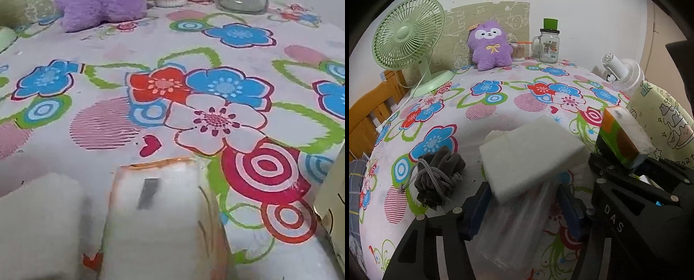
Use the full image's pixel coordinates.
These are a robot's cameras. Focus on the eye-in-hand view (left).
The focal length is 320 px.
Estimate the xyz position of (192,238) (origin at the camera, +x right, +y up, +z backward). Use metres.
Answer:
(0.004, -0.020, -0.062)

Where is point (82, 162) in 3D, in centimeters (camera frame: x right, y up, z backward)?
(-5.6, -1.3, -19.3)

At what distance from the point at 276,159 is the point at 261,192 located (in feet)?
0.098

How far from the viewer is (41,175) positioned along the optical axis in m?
0.188

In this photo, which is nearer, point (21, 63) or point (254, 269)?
point (254, 269)

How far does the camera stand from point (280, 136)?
204 millimetres

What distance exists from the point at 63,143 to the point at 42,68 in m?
0.157

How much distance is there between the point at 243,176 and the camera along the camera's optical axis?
0.175 m

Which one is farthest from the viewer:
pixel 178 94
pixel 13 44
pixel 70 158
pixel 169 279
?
pixel 13 44

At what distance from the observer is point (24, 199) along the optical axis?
0.125 meters

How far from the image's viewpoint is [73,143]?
21.1 centimetres

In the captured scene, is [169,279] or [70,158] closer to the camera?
[169,279]

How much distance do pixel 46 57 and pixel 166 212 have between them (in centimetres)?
34.4

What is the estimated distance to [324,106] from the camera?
23.3 cm

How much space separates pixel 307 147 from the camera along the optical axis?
0.637ft

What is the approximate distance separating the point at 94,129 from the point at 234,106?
101mm

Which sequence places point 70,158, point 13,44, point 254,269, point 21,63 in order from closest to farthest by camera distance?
1. point 254,269
2. point 70,158
3. point 21,63
4. point 13,44

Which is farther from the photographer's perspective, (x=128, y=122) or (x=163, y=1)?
(x=163, y=1)

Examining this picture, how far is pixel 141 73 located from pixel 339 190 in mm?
211

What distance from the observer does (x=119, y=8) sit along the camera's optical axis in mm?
414

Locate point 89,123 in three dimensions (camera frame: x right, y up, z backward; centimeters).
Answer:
(-6.0, 1.3, -22.7)

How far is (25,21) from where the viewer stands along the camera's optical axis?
0.526 metres

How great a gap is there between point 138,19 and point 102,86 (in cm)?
20.8
